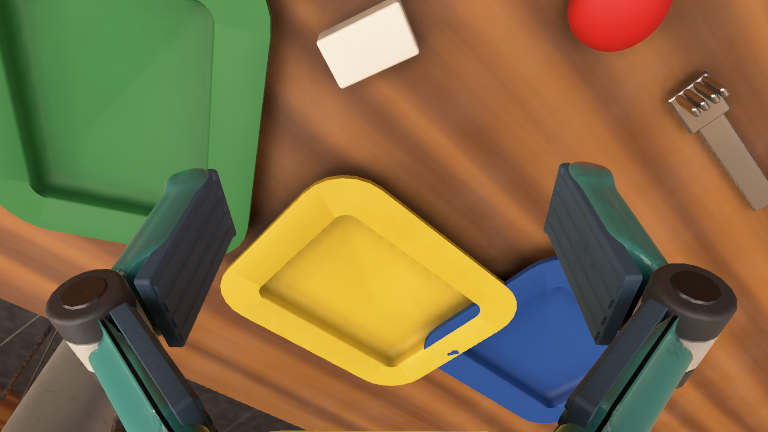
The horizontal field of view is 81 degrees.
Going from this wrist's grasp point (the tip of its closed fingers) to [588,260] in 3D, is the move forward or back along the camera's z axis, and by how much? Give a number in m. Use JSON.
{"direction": "back", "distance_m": 0.028}

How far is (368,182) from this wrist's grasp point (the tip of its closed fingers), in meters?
0.165

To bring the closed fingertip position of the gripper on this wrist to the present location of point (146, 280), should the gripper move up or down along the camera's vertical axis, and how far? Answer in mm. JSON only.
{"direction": "down", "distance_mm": 19}

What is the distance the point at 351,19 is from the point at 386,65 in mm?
31

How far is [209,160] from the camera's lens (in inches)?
11.34

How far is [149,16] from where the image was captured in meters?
0.250

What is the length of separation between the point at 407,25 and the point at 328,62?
0.157 ft

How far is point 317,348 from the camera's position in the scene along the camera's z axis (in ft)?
1.325

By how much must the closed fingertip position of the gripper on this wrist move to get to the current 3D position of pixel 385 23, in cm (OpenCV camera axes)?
(0.0, -9.7, 10.5)

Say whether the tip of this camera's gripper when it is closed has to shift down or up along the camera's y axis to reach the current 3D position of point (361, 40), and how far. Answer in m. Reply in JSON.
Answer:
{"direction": "up", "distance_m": 0.090}

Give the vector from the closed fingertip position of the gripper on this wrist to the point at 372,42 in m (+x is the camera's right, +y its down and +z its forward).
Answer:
(-0.007, -0.089, 0.111)

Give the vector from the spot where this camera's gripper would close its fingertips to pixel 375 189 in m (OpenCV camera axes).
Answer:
(-0.007, -0.012, 0.166)

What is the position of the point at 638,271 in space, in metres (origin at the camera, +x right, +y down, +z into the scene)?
(0.053, 0.011, 0.094)

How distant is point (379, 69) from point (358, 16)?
1.18 inches

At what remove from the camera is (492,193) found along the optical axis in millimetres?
330

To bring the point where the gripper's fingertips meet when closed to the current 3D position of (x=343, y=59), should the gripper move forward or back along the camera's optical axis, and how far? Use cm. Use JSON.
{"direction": "forward", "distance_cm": 11.6}

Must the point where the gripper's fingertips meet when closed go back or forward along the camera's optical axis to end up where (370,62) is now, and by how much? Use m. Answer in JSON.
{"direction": "forward", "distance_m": 0.117}

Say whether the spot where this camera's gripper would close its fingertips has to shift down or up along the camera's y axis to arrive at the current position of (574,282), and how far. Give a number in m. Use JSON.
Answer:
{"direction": "down", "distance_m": 0.023}

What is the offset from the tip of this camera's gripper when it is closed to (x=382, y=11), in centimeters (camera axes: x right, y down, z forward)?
(-0.2, -10.2, 10.2)

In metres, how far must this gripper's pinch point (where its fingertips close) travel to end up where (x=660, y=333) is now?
0.078
